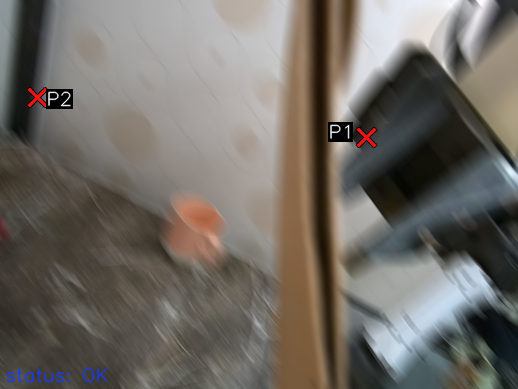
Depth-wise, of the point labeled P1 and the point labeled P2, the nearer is the point labeled P1.
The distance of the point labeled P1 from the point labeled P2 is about 83.2 centimetres.
